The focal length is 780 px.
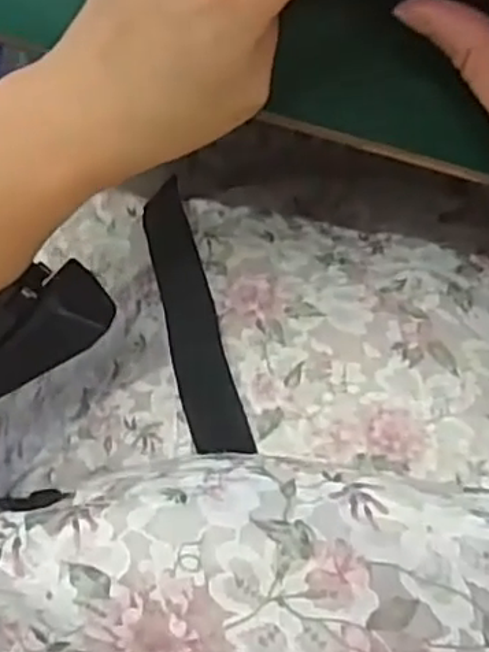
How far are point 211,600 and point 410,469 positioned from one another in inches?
4.56

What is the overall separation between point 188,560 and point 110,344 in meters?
0.167

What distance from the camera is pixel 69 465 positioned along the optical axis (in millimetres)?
352

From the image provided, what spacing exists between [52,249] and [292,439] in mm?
193

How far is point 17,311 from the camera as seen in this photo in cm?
29.3

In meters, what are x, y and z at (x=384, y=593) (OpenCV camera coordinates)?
(0.035, 0.069, 0.223)

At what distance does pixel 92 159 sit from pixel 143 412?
0.417 ft

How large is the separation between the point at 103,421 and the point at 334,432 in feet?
0.326

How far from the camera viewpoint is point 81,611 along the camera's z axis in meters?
0.211

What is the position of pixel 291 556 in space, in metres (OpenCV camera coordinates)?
(0.011, 0.061, 0.223)

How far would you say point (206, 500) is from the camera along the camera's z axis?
9.12 inches

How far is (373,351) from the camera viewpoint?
326 millimetres

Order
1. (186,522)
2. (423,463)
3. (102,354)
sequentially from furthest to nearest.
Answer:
(102,354), (423,463), (186,522)

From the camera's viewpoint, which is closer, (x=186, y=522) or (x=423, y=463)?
(x=186, y=522)

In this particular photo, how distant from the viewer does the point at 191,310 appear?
346mm

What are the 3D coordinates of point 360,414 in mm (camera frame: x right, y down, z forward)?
(42, 32, 315)

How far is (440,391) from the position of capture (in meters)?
0.322

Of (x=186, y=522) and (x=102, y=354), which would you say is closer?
(x=186, y=522)

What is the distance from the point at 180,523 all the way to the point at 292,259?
0.171 m

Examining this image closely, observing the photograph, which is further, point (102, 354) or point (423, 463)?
point (102, 354)

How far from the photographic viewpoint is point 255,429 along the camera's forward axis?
1.033ft

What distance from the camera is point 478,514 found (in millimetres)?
240

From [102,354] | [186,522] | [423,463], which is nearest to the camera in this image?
[186,522]
